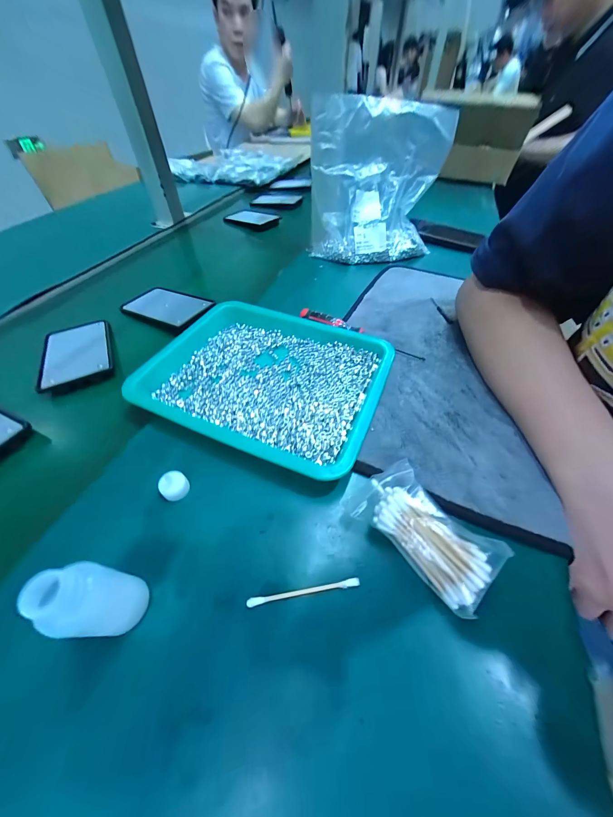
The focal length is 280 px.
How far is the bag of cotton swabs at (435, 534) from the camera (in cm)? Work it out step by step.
Opposite edges: (369, 479), (489, 586)
Physical size ≈ 10.9 cm
Apparent size = √((489 - 369)² + (586 - 479)²) = 161 px
Depth = focal length · physical size / apparent size = 280 · 10.9 / 161 = 19.0 cm
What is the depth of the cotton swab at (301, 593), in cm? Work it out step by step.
Opposite edges: (245, 604), (359, 581)
Physical size ≈ 7.3 cm
Apparent size = √((359 - 245)² + (604 - 581)²) = 116 px
Depth = focal length · physical size / apparent size = 280 · 7.3 / 116 = 17.6 cm
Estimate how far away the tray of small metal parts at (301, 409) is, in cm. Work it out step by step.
Opposite edges: (127, 376), (354, 465)
Physical size ≈ 24.2 cm
Apparent size = √((354 - 127)² + (465 - 376)²) = 244 px
Depth = focal length · physical size / apparent size = 280 · 24.2 / 244 = 27.8 cm
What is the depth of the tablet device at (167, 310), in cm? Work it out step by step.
Opposite edges: (120, 308), (214, 304)
Physical size ≈ 13.0 cm
Apparent size = √((214 - 120)² + (308 - 304)²) = 94 px
Depth = focal length · physical size / apparent size = 280 · 13.0 / 94 = 38.7 cm
